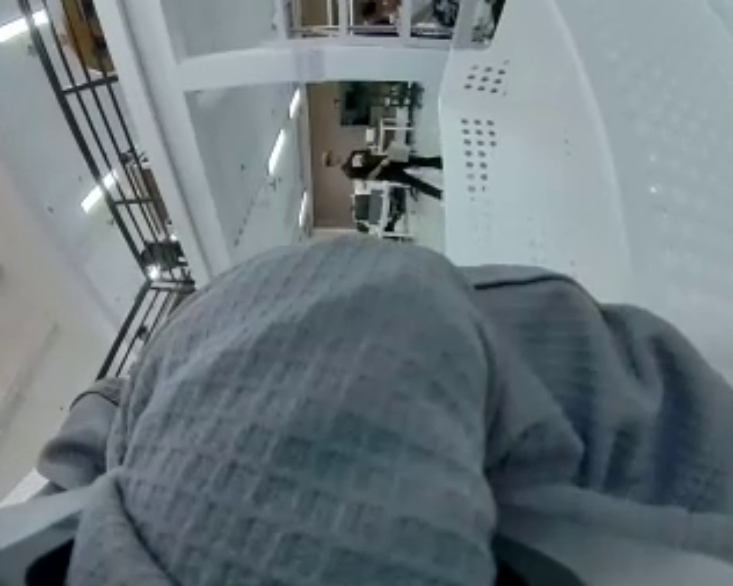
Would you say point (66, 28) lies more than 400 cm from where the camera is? No.
